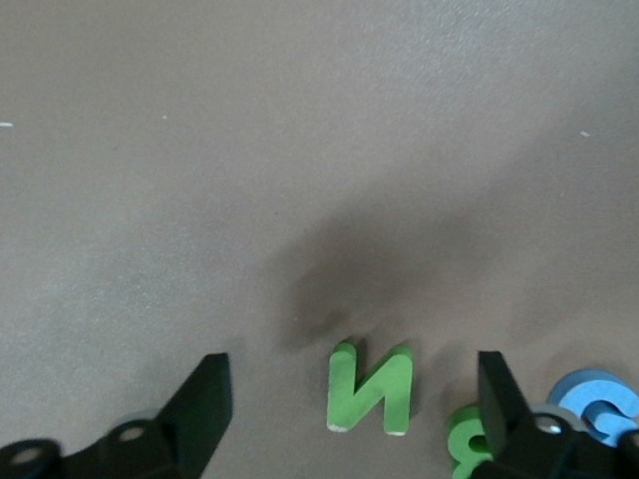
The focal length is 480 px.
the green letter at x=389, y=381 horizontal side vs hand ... right
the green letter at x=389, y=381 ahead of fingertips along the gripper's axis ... 9 mm
